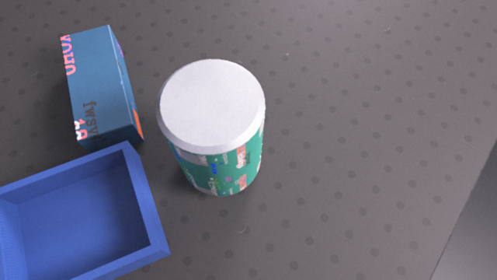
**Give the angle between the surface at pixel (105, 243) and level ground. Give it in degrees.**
0

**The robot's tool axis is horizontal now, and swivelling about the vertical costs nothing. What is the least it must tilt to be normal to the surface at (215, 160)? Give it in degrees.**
0

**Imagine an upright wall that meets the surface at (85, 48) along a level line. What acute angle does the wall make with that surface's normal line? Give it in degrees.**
0

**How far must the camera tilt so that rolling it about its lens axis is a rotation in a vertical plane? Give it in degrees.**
66

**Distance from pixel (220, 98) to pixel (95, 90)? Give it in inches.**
6

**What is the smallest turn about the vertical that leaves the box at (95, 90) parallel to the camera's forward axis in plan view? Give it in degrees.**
20

